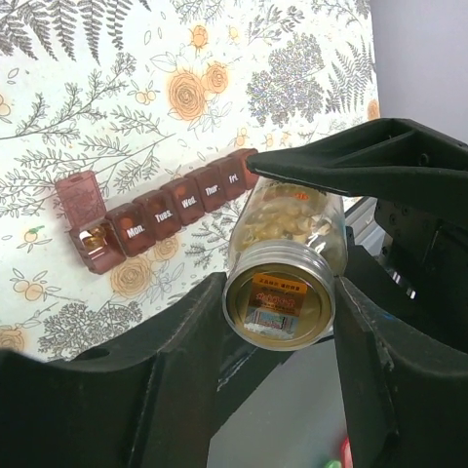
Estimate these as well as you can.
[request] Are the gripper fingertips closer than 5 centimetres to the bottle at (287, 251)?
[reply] Yes
